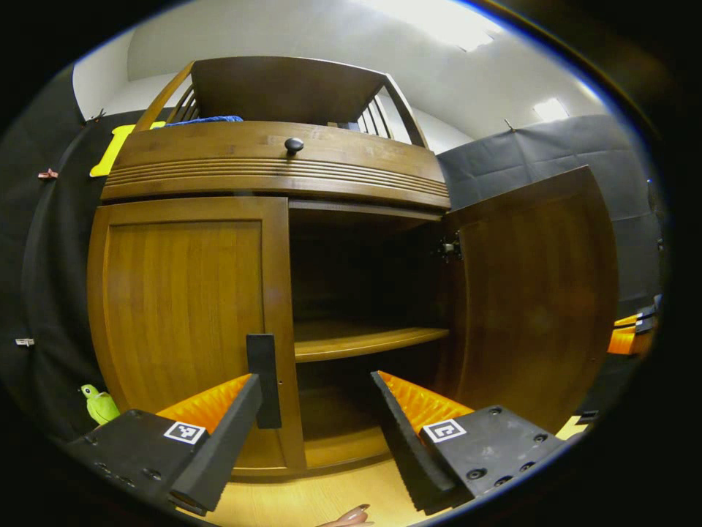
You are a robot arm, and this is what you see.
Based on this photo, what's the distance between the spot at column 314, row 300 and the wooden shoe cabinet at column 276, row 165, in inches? 18.2 inches
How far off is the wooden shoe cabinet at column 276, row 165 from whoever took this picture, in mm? 287 millimetres
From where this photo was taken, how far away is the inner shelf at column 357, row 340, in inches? 14.0 inches
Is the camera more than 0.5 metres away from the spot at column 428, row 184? no
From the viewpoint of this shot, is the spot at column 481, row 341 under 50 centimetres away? yes
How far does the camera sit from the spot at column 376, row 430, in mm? 433 millimetres
